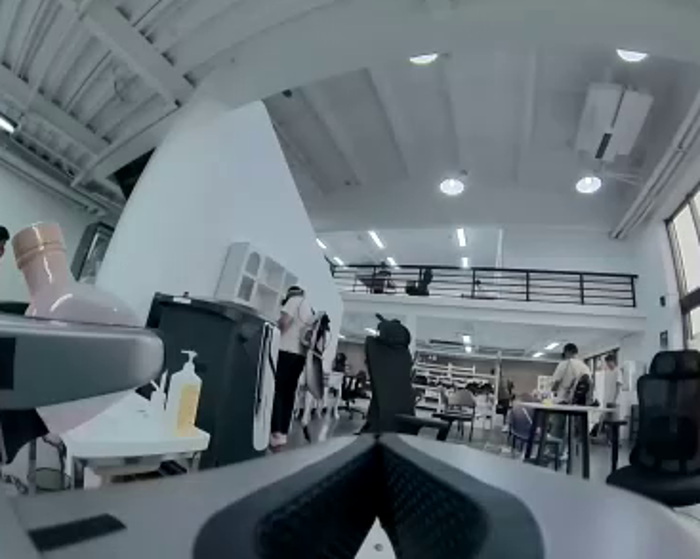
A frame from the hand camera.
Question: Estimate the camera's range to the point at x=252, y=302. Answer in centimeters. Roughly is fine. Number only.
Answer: 300

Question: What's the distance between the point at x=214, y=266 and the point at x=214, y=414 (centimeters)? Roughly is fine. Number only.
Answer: 182

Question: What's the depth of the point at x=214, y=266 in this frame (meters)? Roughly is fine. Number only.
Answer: 2.73

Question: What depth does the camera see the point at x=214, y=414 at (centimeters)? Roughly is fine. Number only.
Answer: 123

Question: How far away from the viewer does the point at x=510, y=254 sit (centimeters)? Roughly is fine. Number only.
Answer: 625

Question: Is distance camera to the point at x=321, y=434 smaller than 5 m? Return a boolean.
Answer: true

